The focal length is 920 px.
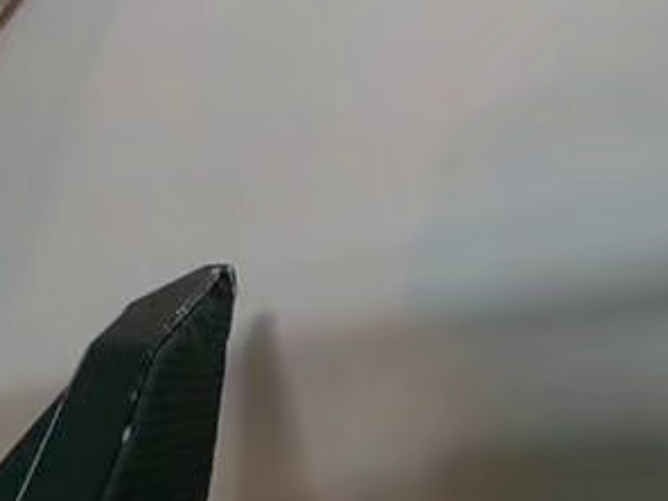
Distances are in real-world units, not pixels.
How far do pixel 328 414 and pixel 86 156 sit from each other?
0.268 feet

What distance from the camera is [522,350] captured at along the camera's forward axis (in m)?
0.12

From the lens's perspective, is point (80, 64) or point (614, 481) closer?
point (614, 481)

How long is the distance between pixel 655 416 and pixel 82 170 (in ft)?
0.40

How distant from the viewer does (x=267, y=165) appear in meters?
0.15

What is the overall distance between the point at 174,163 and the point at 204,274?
6.5 cm

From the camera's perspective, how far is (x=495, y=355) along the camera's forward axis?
0.399 feet

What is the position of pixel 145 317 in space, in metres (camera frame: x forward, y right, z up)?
(0.095, -0.019, -0.007)

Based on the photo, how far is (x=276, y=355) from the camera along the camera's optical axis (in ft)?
0.46

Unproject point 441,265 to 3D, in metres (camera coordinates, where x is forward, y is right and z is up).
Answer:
(0.123, 0.015, -0.002)

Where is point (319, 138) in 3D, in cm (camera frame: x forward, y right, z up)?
(14.8, -0.2, 1.8)

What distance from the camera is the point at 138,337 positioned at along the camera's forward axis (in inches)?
3.55

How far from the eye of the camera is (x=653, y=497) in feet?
0.41

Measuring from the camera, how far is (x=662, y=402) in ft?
0.38

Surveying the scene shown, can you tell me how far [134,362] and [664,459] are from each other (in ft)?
0.24

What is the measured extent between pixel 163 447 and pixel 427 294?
4.8 centimetres

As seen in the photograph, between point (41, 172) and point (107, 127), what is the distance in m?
0.02

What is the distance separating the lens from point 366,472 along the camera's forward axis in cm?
14.1

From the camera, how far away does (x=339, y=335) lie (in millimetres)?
132
